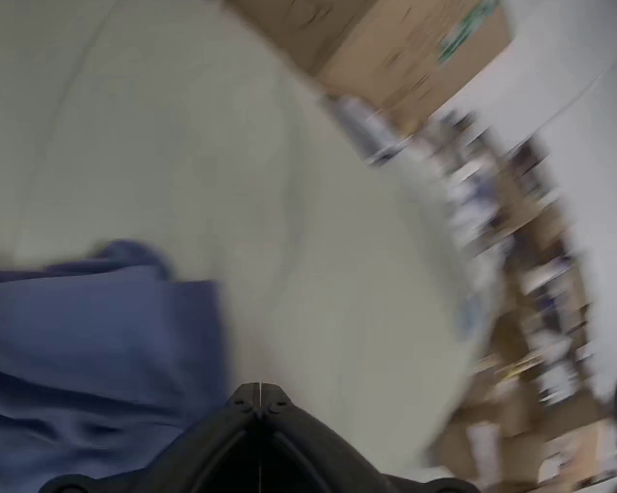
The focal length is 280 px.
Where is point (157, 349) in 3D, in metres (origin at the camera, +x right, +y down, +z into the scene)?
(-0.082, 0.057, 0.129)

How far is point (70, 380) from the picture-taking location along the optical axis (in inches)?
3.57

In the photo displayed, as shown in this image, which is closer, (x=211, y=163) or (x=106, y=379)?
(x=106, y=379)

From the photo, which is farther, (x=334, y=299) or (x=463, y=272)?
(x=463, y=272)

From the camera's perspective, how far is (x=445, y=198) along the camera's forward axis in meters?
0.438

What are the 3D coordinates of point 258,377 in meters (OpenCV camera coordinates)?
(-0.031, 0.087, 0.167)

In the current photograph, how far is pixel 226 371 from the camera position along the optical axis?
15.5 centimetres

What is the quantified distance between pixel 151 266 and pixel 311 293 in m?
0.132

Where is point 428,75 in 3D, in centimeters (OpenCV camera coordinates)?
(32.5, -44.1, 59.8)

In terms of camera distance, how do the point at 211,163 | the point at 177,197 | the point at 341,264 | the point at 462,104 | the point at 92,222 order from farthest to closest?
1. the point at 462,104
2. the point at 341,264
3. the point at 211,163
4. the point at 177,197
5. the point at 92,222

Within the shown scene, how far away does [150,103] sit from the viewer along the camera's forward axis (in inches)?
8.39

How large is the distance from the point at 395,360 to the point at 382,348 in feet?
0.087

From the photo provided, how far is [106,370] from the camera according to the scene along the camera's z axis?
0.350ft

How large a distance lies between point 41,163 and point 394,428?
0.381 meters

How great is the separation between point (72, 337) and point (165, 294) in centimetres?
6.1

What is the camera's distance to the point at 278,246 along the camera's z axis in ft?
0.758

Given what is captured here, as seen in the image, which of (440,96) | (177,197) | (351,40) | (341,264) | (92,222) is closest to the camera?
(92,222)

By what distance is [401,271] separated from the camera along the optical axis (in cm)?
35.5

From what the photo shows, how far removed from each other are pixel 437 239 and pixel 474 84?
8.282 ft

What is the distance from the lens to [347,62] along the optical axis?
470 millimetres

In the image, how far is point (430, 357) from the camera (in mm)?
325

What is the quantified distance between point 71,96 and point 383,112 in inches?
27.58

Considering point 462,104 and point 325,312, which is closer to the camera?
point 325,312
